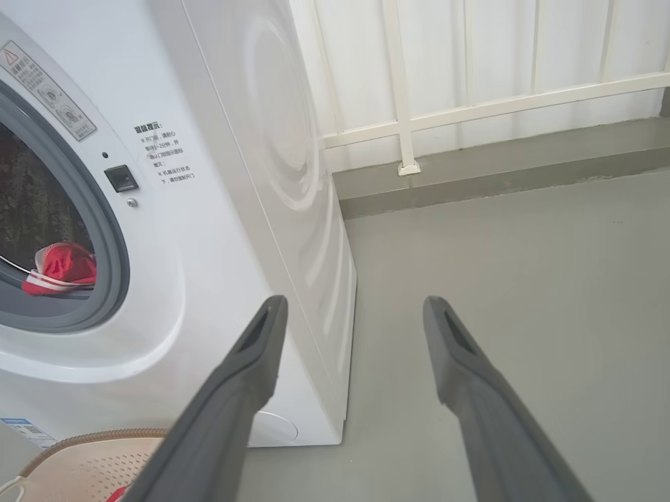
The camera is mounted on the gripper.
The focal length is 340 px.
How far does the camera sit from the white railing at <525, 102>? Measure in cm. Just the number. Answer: 92.3
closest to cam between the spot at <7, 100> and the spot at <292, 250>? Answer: spot at <7, 100>
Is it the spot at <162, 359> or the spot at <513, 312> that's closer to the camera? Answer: spot at <162, 359>
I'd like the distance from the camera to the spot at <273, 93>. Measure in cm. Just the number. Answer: 39.1
